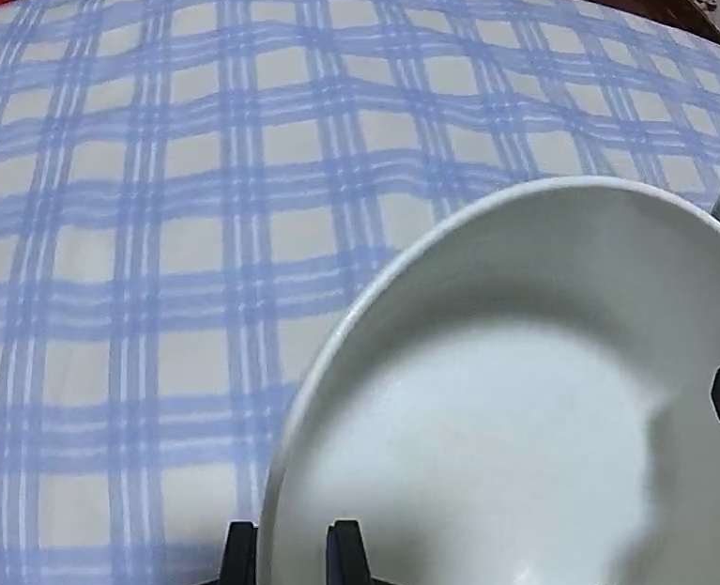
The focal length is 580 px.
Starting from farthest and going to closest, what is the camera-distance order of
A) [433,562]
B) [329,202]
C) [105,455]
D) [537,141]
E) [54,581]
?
[537,141]
[329,202]
[105,455]
[54,581]
[433,562]

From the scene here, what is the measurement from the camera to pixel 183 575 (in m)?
0.18

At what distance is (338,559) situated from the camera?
3.88 inches

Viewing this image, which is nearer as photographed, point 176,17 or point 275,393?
point 275,393

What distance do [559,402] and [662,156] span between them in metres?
0.26

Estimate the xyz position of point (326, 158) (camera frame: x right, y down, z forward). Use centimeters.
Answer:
(-1.6, -6.7, 28.4)

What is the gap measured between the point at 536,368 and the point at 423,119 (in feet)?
0.60

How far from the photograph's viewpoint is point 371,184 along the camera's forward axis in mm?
277

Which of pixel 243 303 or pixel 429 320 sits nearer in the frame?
pixel 429 320

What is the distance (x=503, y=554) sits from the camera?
14.9 centimetres

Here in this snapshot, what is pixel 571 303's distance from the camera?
0.516ft

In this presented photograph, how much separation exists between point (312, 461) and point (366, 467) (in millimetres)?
16

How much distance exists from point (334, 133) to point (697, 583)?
9.97 inches

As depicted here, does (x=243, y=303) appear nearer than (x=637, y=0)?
Yes

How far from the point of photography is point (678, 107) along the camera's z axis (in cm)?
36.7

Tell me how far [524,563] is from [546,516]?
0.050 ft

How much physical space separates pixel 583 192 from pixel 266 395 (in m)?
0.15

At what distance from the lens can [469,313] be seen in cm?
15.5

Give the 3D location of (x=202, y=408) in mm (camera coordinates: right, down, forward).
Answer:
(-62, 45, 217)

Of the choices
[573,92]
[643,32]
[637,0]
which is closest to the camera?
[573,92]

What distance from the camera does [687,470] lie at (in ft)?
0.50

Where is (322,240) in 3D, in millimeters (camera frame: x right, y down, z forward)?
(-17, -23, 261)

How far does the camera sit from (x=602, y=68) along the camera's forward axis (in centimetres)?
36.8
